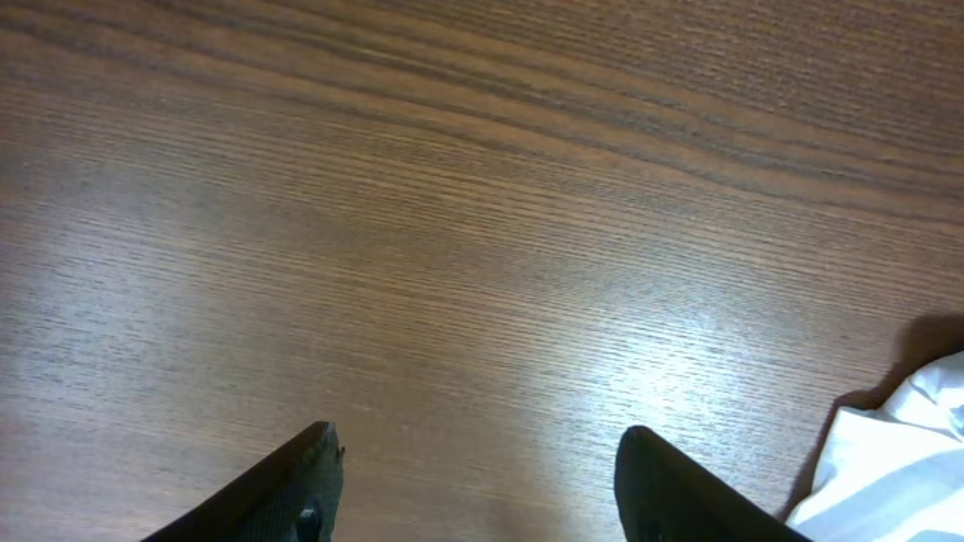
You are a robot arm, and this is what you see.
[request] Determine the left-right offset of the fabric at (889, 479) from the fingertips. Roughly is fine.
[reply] About 19 centimeters right.
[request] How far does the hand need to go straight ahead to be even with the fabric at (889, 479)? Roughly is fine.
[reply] About 10 centimeters.
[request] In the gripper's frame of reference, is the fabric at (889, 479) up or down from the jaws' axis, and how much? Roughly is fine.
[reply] Shift 11 centimeters down.
